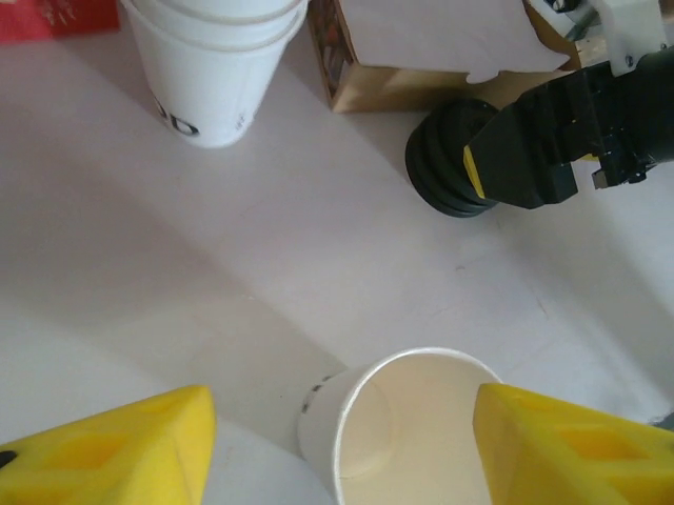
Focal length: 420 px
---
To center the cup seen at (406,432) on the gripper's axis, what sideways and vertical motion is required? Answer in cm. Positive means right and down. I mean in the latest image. [+4.2, +14.8]
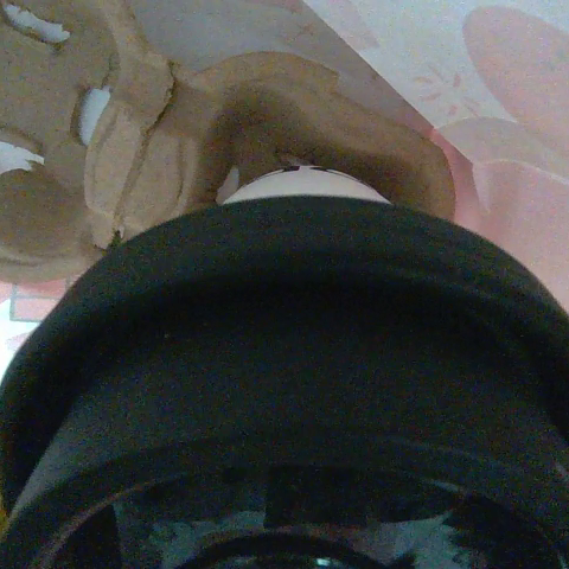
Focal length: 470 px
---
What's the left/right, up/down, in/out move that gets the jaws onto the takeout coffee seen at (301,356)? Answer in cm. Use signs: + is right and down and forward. [-0.1, -4.4, -2.9]
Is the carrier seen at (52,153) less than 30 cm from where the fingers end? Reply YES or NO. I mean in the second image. YES
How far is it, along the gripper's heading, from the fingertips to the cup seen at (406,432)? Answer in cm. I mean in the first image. 12.1
